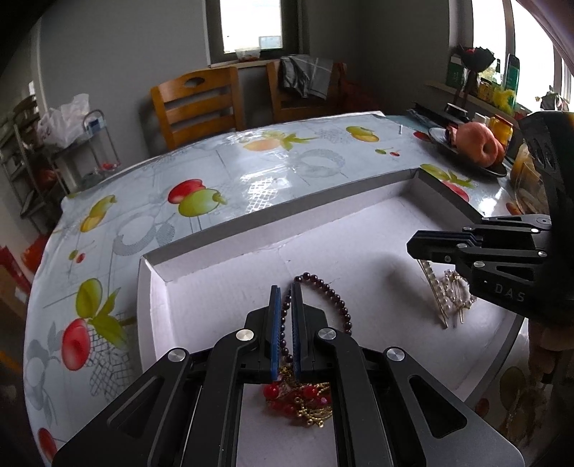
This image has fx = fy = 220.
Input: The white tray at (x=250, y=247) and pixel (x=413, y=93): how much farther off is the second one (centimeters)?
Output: ~60.6 centimetres
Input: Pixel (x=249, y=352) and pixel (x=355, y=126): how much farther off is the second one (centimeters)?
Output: ~34.6 centimetres
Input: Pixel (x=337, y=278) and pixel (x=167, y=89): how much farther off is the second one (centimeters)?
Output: ~54.6 centimetres
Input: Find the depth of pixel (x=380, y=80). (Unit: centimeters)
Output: ~93.4 centimetres
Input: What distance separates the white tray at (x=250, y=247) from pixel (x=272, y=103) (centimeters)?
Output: ~97.9 centimetres
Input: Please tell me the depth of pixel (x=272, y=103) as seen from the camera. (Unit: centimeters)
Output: ~91.7 centimetres
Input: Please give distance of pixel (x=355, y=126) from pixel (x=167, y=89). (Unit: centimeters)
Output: ~85.1 centimetres
